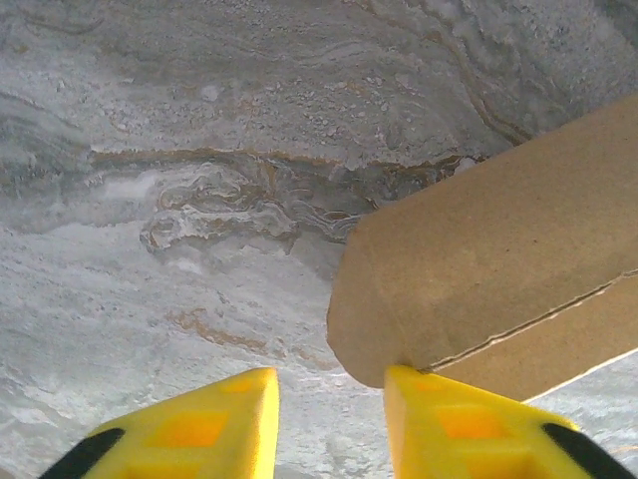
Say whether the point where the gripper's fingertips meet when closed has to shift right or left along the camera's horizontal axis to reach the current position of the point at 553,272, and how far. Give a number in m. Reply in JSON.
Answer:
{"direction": "right", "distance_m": 0.059}

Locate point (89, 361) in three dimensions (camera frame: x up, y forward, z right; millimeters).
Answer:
(-86, 275, -166)

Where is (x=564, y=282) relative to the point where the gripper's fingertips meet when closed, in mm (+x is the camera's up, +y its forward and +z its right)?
(24, 9, 62)

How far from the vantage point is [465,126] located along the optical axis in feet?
0.860

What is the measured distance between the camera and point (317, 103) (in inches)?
10.10

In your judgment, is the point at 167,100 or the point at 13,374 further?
the point at 13,374

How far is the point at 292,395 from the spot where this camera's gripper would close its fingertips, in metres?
0.208

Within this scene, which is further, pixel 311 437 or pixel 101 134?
pixel 311 437

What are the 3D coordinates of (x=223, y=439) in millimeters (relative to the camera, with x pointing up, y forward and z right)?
(-33, 64, -17)

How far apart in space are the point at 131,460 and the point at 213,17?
0.261 meters

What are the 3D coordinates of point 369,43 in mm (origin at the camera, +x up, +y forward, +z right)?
(128, 252, 29)

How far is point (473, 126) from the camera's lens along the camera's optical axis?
0.262 meters

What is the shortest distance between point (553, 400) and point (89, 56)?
1.326ft

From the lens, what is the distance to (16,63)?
246mm

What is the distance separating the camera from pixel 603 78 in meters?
0.261

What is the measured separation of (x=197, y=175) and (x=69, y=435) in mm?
213

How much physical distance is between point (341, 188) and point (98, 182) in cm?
16.2

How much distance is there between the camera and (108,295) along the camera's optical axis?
0.882 feet

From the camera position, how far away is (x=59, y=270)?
265 mm

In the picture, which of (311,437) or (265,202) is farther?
(311,437)

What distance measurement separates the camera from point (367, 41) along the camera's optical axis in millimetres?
252

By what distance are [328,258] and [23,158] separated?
0.212m

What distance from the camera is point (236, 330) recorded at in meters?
0.276

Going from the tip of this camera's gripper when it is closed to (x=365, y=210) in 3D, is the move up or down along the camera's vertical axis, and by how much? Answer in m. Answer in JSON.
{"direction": "up", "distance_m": 0.055}

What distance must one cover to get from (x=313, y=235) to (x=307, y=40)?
126 mm
